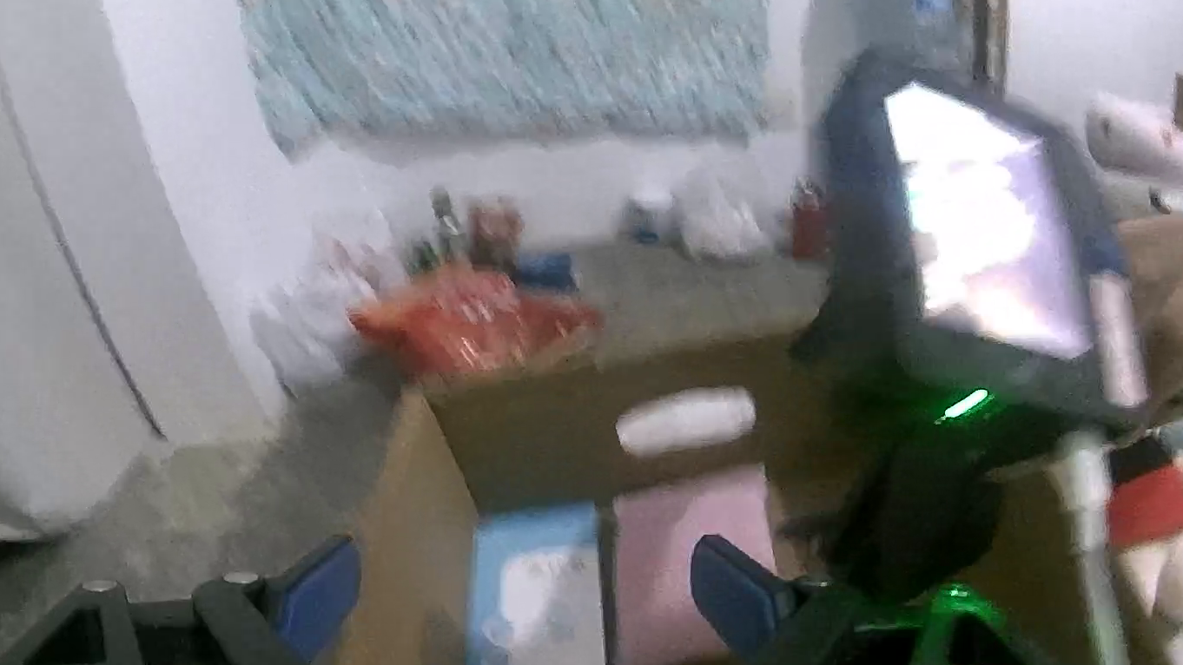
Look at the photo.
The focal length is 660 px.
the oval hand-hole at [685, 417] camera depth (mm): 354
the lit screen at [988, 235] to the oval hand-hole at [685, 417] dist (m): 0.23
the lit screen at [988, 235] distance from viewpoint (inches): 5
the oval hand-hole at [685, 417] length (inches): 3
